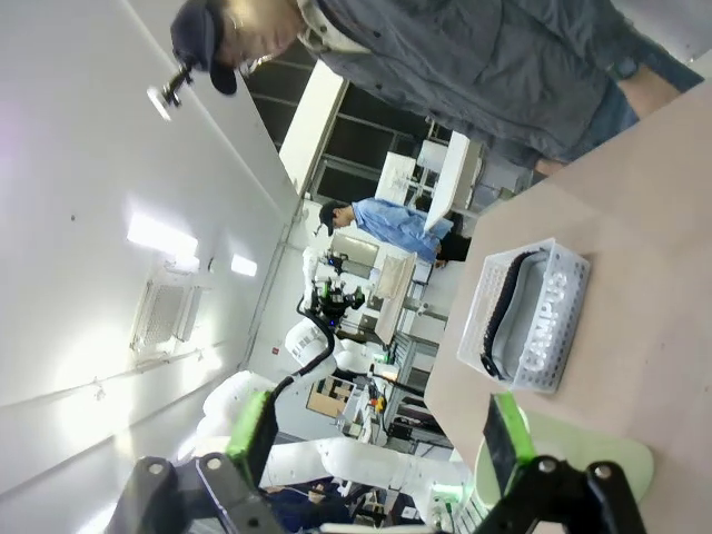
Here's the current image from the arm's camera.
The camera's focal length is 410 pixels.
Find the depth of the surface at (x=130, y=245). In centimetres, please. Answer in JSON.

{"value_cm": 214}

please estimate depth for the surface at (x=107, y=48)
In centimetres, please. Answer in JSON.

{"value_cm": 142}

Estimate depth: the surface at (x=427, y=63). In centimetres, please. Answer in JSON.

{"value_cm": 54}

